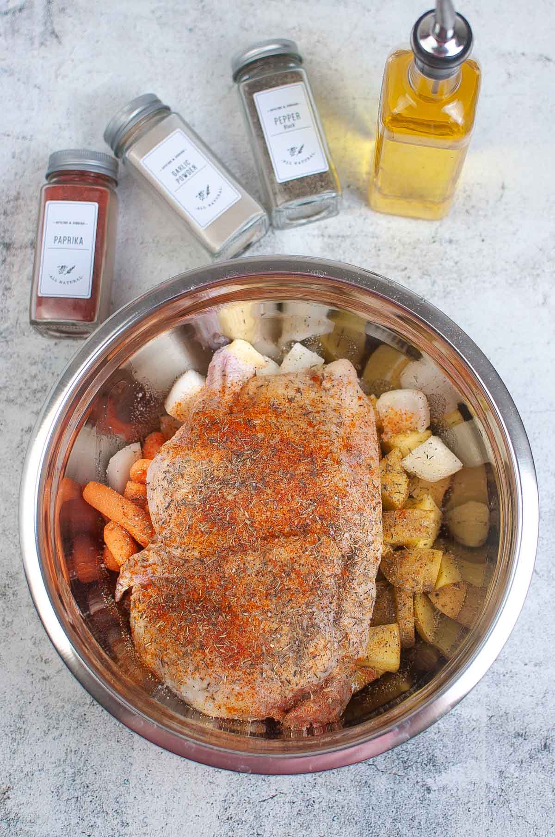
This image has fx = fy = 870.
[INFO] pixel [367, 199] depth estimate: 56 cm
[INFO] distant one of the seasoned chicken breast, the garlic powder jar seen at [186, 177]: the garlic powder jar
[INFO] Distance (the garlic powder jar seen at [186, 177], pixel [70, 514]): 21 cm
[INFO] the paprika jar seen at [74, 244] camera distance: 53 cm
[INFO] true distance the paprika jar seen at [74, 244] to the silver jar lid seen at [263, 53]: 16 cm
